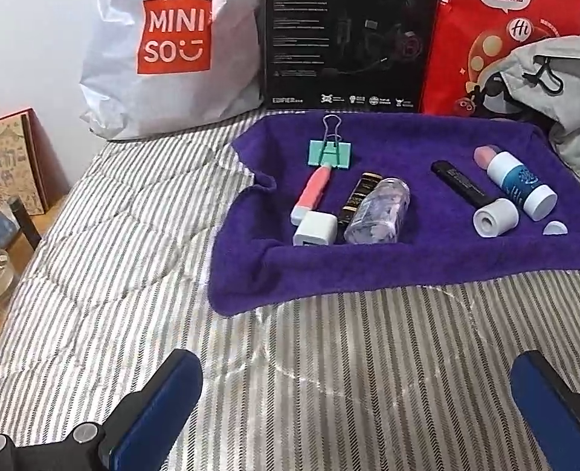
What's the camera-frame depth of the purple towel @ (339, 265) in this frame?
25.4 cm from the camera.
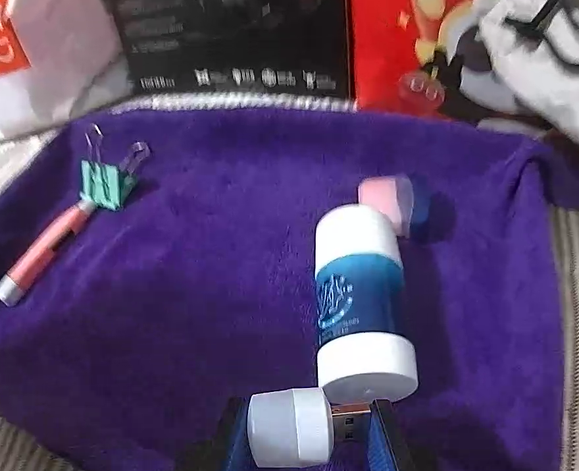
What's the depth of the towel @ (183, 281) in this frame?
19.9 cm from the camera.
